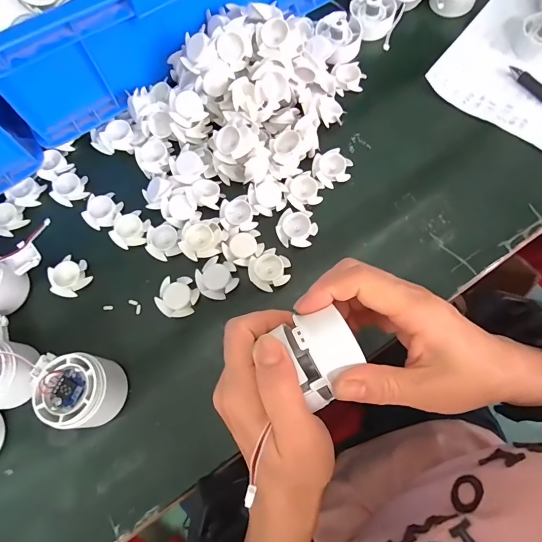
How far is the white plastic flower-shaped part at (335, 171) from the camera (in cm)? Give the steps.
Edge pixels: (311, 165), (352, 165)
Actual size ≈ 4.4 cm
Size in pixels = 352 - 311 = 41 px
Focal length ≈ 360 px
Distance = focal length × actual size / size in pixels = 360 × 4.4 / 41 = 38.6 cm
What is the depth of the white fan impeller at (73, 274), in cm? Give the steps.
Edge pixels: (47, 276), (92, 276)
Actual size ≈ 4.7 cm
Size in pixels = 92 - 47 = 45 px
Distance = focal length × actual size / size in pixels = 360 × 4.7 / 45 = 37.6 cm
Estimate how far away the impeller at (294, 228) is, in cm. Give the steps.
Edge pixels: (275, 228), (318, 228)
Actual size ≈ 4.4 cm
Size in pixels = 318 - 275 = 43 px
Distance = focal length × actual size / size in pixels = 360 × 4.4 / 43 = 36.8 cm
